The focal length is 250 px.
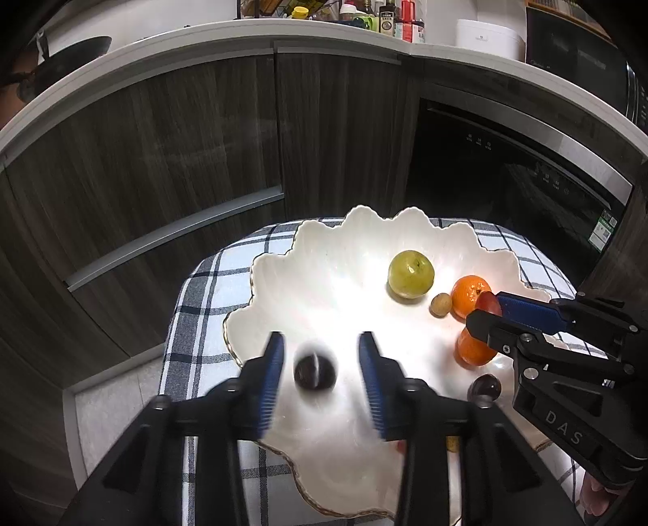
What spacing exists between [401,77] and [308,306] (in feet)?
2.200

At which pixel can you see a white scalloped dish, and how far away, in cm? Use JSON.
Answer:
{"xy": [324, 251], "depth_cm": 23.9}

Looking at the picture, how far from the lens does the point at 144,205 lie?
0.389 m

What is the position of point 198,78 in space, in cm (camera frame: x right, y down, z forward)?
(-21.5, -34.7, 29.3)

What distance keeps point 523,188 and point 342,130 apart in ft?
1.491

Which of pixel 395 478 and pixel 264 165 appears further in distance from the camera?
pixel 264 165

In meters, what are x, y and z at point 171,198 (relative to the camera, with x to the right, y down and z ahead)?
(-0.299, -0.155, 0.418)

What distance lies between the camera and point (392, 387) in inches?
3.00

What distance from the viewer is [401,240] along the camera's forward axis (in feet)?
0.859

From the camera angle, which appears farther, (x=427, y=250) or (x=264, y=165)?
(x=264, y=165)

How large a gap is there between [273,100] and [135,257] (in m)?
0.442

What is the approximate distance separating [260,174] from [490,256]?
1.527ft

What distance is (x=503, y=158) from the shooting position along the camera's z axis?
1.346 feet

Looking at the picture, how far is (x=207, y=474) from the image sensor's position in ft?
0.134

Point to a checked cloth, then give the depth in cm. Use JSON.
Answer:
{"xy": [203, 291], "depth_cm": 25.5}

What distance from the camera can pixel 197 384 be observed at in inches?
7.20

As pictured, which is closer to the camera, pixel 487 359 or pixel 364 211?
pixel 487 359

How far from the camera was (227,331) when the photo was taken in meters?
0.148

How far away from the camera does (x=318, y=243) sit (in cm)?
23.6

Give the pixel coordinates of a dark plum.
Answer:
[315, 371]
